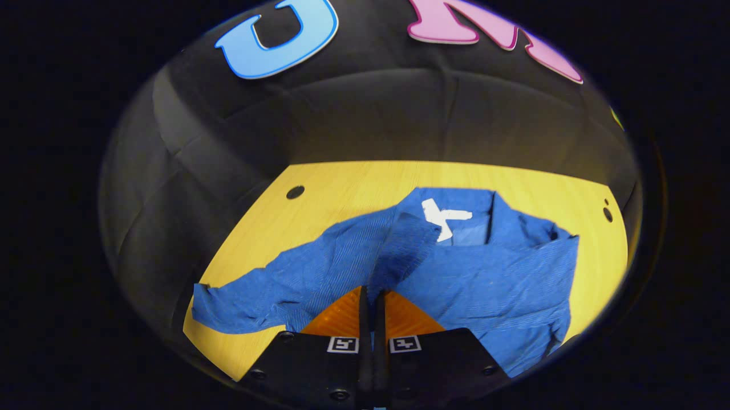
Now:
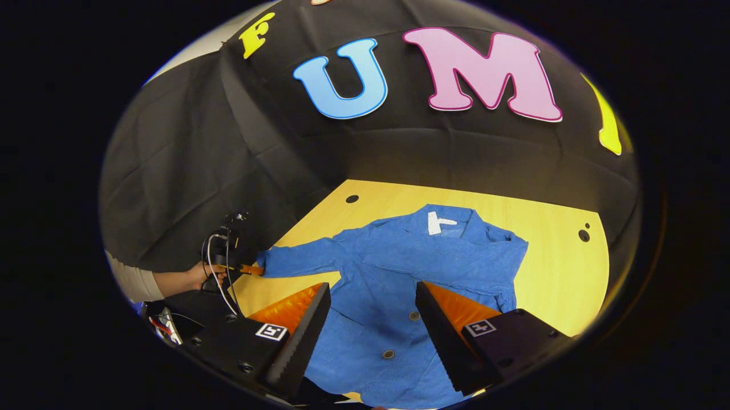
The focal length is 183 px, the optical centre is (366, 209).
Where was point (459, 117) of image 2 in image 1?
[460, 52]
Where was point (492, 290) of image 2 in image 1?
[549, 319]
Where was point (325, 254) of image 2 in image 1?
[264, 297]
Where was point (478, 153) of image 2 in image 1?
[488, 106]
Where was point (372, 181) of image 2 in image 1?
[323, 162]
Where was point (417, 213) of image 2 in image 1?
[403, 205]
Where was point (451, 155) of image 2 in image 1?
[445, 109]
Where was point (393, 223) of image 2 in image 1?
[364, 228]
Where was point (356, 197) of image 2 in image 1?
[300, 189]
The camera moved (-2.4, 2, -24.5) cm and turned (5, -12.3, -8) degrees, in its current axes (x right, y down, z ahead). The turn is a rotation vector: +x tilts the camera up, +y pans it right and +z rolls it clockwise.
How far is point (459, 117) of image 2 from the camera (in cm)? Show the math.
In image 1: (460, 52)
Lens distortion: too large to triangulate
Depth ≈ 38.1 cm
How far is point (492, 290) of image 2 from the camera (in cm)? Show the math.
In image 1: (549, 319)
Lens distortion: too large to triangulate
Depth ≈ 26.6 cm
